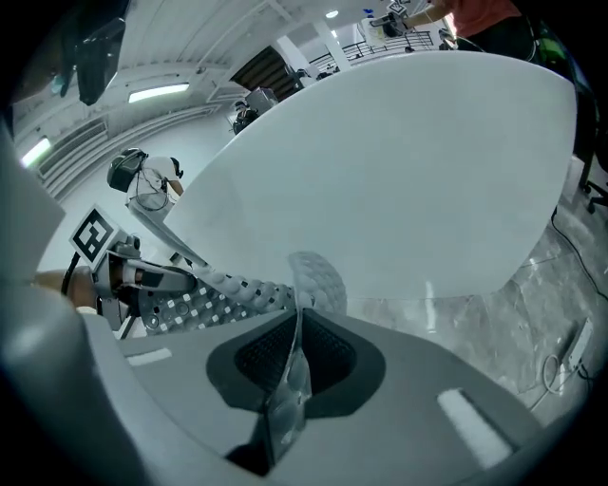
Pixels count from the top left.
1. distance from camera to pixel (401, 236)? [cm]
It's roughly 26.4 centimeters from the lens.
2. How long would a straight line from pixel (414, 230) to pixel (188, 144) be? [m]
Estimated: 4.766 meters.
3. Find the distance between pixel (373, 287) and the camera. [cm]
The camera is 38.1 centimeters from pixel (373, 287).
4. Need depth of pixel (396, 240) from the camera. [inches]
The camera is 10.7 inches from pixel (396, 240).
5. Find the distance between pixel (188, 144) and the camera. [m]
The depth is 2.770 meters.
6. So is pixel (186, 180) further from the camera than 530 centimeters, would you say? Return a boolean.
false
